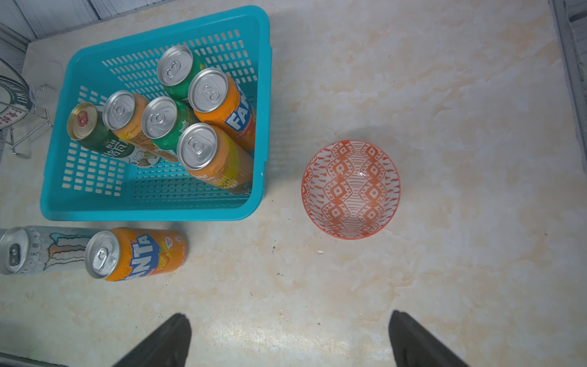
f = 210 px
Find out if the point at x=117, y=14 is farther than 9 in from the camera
Yes
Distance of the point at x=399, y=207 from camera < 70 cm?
Yes
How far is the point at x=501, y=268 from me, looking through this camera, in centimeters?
The point at x=501, y=268 sits about 24.9 cm away.
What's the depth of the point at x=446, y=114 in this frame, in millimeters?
Its depth is about 298 mm.
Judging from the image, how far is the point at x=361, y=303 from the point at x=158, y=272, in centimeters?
Approximately 29.3 cm.
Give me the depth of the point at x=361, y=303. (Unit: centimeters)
It's roughly 27.4 cm from the lens.
